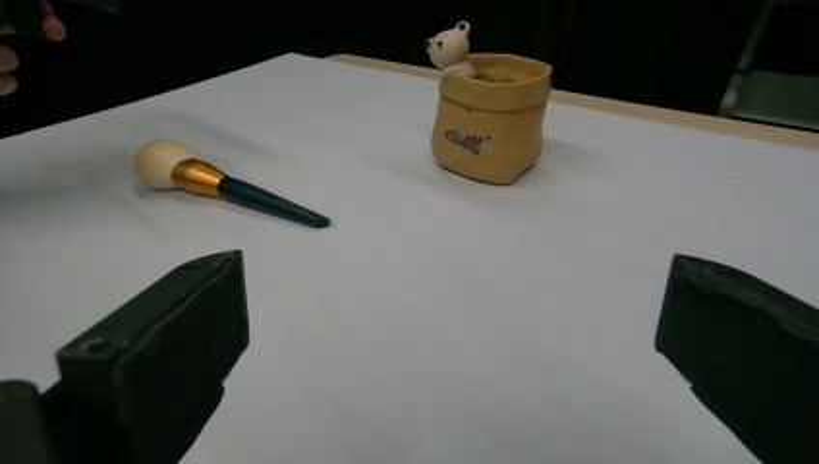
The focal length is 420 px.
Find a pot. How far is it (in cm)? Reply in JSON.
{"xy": [487, 120], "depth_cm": 28.7}
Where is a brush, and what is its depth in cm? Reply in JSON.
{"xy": [221, 184], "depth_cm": 31.4}
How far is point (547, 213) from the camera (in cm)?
28.2
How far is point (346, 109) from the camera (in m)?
0.467
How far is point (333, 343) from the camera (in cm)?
20.9
